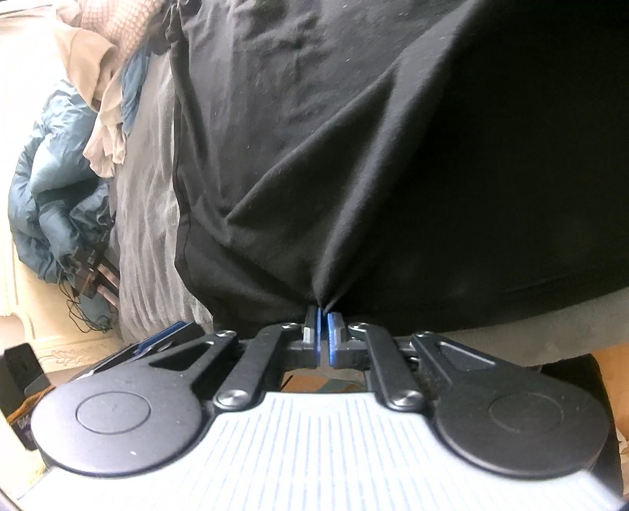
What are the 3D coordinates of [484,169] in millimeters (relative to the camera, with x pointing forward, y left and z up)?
(109, -71, 36)

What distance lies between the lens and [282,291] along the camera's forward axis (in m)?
0.163

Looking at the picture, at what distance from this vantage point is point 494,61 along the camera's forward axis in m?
0.090

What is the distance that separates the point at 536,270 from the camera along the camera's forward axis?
0.357 feet

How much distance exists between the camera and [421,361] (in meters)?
0.084

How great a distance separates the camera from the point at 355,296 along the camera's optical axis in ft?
0.465

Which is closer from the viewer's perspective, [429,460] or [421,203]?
[429,460]

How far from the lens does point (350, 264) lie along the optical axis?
5.29 inches

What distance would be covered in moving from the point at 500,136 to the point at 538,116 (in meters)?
0.022

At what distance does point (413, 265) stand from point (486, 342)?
57mm

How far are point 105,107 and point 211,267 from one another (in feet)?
1.695

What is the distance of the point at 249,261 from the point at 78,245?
2.661 feet

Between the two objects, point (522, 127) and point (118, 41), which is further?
point (118, 41)

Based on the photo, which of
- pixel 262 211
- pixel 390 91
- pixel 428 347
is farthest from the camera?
pixel 262 211

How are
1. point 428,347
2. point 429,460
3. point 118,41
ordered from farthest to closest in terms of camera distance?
1. point 118,41
2. point 428,347
3. point 429,460

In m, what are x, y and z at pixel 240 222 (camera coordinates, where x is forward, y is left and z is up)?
(0.166, 0.047, 0.018)

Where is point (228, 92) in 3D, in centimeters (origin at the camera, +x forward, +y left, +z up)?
(16.4, 6.0, 10.5)

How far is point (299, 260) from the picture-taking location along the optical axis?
15.2 cm

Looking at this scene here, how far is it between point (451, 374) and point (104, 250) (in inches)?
32.95

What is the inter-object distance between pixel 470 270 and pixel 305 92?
12.6 cm

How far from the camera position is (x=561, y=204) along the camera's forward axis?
9.4cm

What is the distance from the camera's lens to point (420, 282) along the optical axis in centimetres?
13.5
